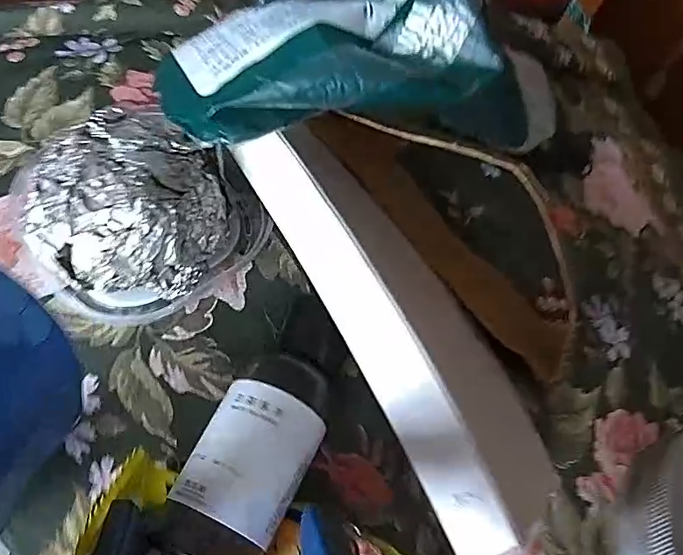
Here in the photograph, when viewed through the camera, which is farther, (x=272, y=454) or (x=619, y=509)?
(x=619, y=509)

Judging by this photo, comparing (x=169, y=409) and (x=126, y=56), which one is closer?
(x=169, y=409)

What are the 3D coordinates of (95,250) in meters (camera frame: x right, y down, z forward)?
(-0.058, -0.008, 0.120)

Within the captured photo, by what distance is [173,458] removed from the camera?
0.132 m

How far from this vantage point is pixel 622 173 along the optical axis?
0.254 m

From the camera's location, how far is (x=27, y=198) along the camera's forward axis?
0.121 m

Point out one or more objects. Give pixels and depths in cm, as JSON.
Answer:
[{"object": "crumpled foil ball", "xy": [128, 220], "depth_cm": 11.9}, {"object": "teal bag", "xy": [346, 45], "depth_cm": 11.9}, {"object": "white flat box", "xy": [409, 360], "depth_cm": 12.5}, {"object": "white label", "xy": [245, 465], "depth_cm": 11.7}]

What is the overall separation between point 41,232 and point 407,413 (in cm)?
10.0

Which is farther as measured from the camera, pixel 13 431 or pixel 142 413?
pixel 142 413

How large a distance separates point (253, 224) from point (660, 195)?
0.746ft

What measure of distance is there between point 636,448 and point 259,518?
150mm

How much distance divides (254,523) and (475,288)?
10.7 cm

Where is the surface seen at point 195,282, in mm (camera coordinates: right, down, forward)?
(-39, 1, 141)

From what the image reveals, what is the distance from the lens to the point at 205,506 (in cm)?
10.8

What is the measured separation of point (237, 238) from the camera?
6.13 inches

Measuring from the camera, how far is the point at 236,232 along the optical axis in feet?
0.508

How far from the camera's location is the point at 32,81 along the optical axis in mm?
180

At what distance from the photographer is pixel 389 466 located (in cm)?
14.8
